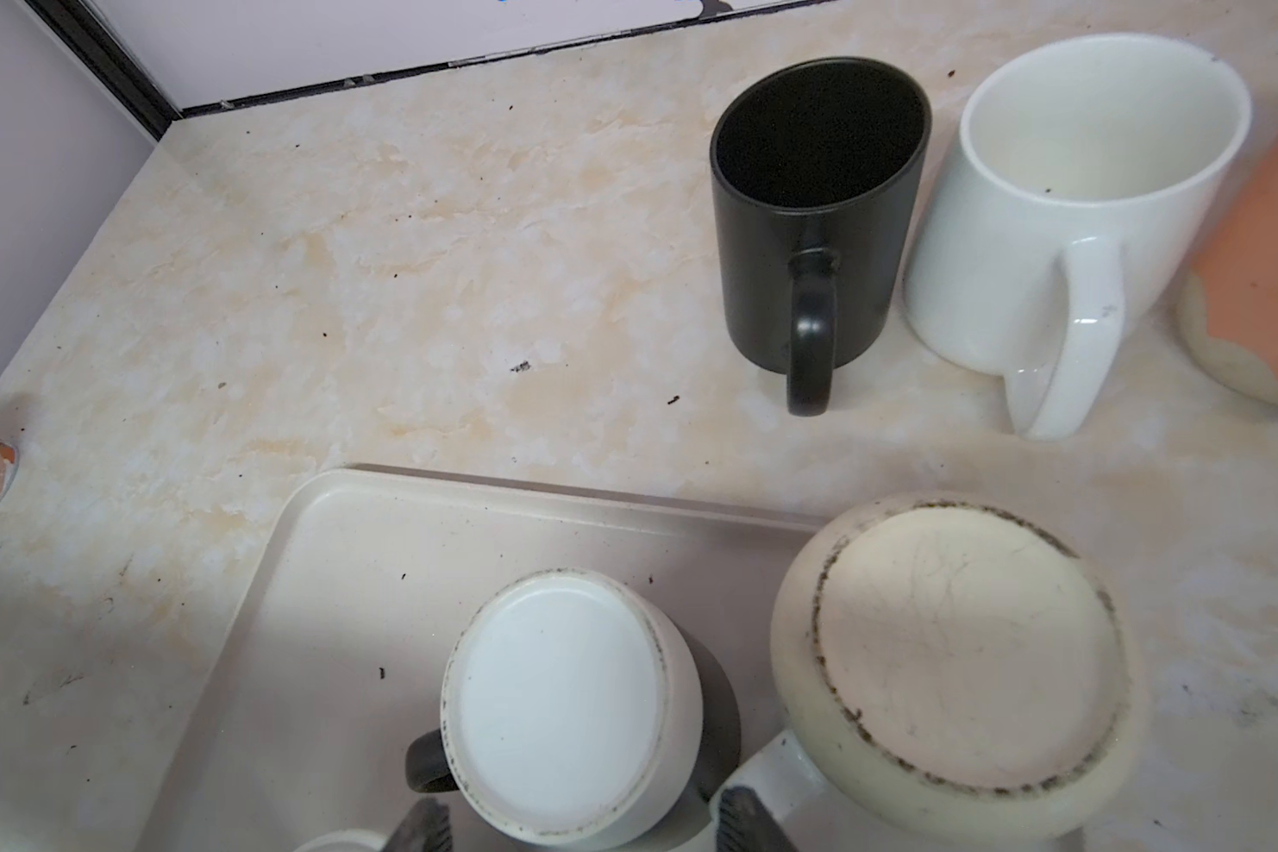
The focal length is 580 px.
Query: teleop here, will the black mug at 820,138 fit between the pads at 180 millimeters open?
Result: yes
Query: Report the point-to-point distance between the black mug at 820,138 and the white mug at 1101,131.
Result: ~107 millimeters
Query: Given the cream mug at 952,652 and the white mug at 1101,131, return the one closer to the camera.
Result: the cream mug
